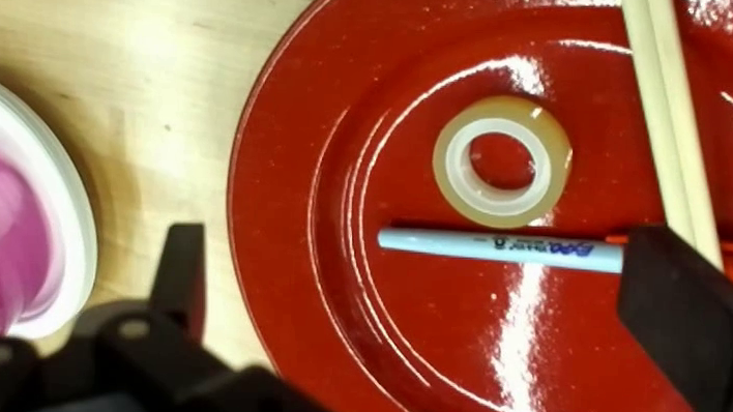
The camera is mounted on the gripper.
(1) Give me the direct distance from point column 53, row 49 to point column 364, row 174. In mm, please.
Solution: Straight line: 167 mm.
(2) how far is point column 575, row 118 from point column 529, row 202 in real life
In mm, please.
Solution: Straight line: 32 mm.
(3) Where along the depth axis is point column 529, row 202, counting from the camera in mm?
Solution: Point column 529, row 202 sits about 272 mm away.
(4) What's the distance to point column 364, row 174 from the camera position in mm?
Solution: Roughly 305 mm.
